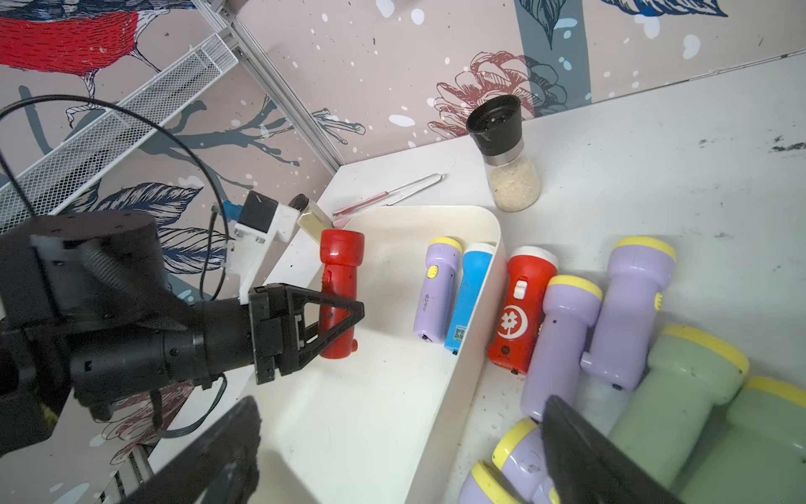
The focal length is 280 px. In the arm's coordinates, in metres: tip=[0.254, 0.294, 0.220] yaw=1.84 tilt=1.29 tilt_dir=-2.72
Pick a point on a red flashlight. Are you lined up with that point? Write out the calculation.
Red flashlight: at (533, 263)
Spot straight below the gripper: (516, 488)
Gap right in the image: about 0.065 m
Gap up in the image: about 0.164 m
Image right, in the arm's axes = (cos(yaw), sin(yaw)) = (cos(1.84), sin(1.84)) = (-0.266, 0.964)
Image up, in the arm's axes = (-sin(yaw), cos(yaw)) = (-0.964, -0.266)
Move = gap right * image right + gap up * image up = 0.065 * (-0.266, 0.964) + 0.164 * (-0.964, -0.266) = (-0.175, 0.019) m
New position = tip + move = (0.254, 0.294) + (-0.175, 0.019) = (0.079, 0.313) m
Length of the move = sqrt((-0.175)^2 + 0.019^2) = 0.176 m
Lined up (within 0.02 m)? 0.176 >= 0.02, so no
